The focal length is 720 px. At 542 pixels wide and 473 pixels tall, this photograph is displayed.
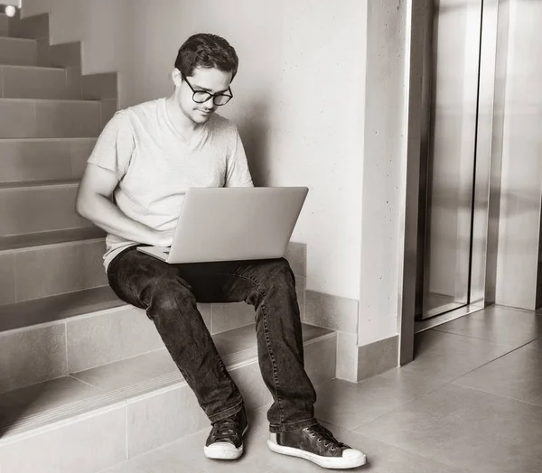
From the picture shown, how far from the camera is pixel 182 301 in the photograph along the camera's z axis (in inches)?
78.2

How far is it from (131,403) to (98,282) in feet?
2.48

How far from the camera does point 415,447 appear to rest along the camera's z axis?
2.11 m

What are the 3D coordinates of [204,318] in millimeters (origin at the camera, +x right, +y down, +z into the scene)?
(-235, 290, 2545)

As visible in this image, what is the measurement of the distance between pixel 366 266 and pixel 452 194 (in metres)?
1.09

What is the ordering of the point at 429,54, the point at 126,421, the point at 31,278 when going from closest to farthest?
the point at 126,421 < the point at 31,278 < the point at 429,54

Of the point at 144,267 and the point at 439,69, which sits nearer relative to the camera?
the point at 144,267

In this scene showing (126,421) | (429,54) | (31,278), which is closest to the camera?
(126,421)

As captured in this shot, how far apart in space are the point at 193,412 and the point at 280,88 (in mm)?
1302

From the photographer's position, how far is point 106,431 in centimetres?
190

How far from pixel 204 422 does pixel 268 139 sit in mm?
1185

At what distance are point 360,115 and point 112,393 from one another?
129 cm

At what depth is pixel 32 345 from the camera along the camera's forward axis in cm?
204

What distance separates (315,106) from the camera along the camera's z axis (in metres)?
2.68

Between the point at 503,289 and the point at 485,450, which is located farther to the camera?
the point at 503,289

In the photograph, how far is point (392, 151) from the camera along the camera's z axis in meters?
2.70

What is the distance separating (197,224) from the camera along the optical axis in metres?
1.91

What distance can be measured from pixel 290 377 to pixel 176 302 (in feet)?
1.28

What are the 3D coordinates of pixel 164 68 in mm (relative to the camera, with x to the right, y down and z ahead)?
(-476, -755, 3219)

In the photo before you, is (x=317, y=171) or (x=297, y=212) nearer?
(x=297, y=212)

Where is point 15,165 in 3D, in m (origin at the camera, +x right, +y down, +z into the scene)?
(-1.09, -0.30, 3.06)

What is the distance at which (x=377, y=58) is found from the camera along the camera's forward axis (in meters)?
2.57

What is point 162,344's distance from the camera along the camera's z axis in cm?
240
